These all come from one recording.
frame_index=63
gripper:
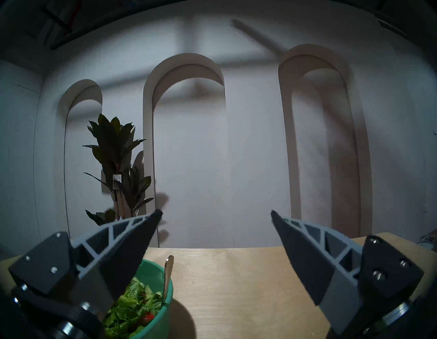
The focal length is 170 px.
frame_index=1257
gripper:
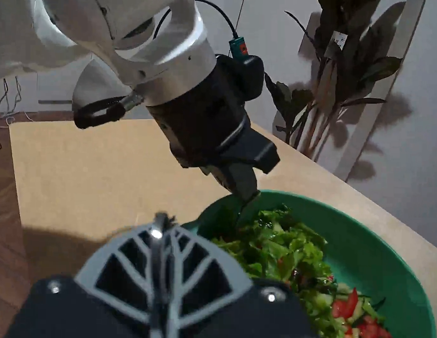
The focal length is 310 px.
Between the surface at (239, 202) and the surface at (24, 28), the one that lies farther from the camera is the surface at (239, 202).
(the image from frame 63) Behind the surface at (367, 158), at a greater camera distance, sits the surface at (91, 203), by 0.4 m.
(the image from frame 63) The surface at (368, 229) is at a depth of 1.3 m.
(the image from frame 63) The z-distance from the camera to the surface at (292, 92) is 1.6 m.
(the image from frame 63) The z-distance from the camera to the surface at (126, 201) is 1.4 m.
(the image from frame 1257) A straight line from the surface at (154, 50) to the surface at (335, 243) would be 0.3 m long.
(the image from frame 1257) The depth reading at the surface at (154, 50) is 0.2 m.
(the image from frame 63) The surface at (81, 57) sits 1.7 m from the camera.
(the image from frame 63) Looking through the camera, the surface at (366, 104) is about 1.3 m away.
